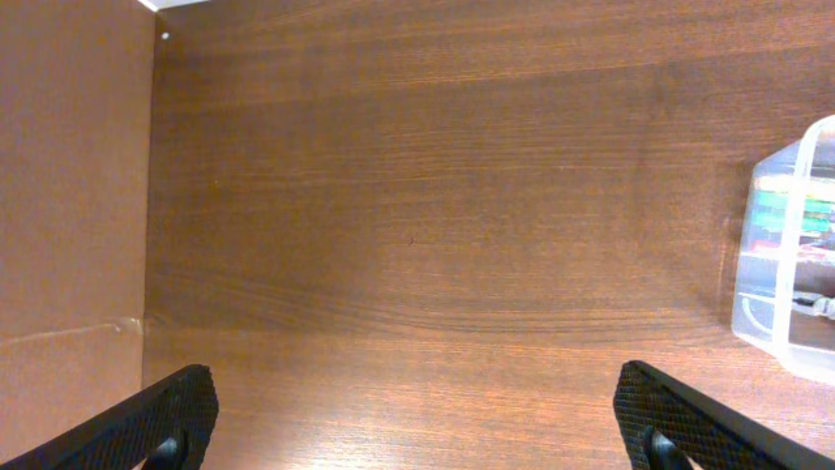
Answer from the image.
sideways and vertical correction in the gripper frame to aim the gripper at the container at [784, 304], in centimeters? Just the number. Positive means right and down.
[25.7, 10.0]

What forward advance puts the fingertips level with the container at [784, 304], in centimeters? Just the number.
17.3

